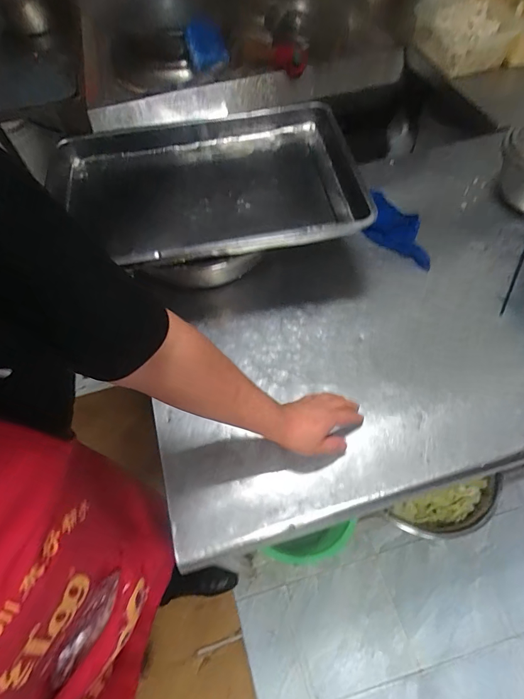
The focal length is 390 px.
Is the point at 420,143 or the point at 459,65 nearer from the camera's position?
the point at 459,65

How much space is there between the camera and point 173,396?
0.444 meters

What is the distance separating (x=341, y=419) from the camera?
23.19 inches

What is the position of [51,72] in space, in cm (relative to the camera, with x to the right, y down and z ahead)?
(-76.5, -100.4, 141.2)

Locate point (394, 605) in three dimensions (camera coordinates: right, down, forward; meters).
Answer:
(0.405, 0.780, 1.186)

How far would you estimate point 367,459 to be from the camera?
2.023ft

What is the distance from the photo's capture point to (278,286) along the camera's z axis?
2.758 ft

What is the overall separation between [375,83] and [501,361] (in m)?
1.145

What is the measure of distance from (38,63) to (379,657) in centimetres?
225.8

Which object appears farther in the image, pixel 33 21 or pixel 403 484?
pixel 33 21

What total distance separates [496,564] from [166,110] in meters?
1.788

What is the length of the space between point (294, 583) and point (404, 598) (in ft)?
1.097

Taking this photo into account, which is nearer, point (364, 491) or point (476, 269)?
point (364, 491)

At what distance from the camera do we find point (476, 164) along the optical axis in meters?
0.912

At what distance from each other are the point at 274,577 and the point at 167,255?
1078 mm

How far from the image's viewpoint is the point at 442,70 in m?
1.143

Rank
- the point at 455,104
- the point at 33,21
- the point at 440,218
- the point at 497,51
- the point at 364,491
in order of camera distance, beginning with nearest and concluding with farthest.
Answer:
1. the point at 364,491
2. the point at 440,218
3. the point at 497,51
4. the point at 455,104
5. the point at 33,21

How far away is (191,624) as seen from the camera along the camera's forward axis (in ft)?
3.886

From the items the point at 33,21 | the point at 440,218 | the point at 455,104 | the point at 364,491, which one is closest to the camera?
the point at 364,491

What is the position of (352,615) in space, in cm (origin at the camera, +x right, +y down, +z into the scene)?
(27.5, 81.0, 118.7)

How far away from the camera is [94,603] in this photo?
47.6 cm

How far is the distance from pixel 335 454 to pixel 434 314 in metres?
0.368

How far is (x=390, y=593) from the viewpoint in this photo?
1201mm
